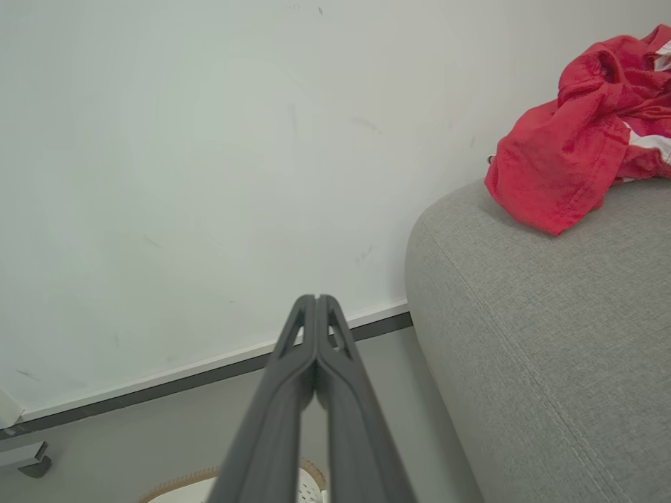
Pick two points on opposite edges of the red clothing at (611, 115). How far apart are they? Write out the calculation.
Actual span ≈ 12.1 cm
Edges: (586, 51), (636, 178)
Apparent span = √((636 - 586)² + (178 - 51)²) = 136 px
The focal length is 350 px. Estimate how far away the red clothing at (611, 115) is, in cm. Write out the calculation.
Distance from the camera = focal length × actual span / apparent span = 350 × 12.1 / 136 = 31.1 cm
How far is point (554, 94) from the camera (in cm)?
53.2
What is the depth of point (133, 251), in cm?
65.3
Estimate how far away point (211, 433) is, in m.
0.718
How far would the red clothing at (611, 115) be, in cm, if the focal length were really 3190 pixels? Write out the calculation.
Distance from the camera = focal length × actual span / apparent span = 3190 × 12.1 / 136 = 283.8 cm
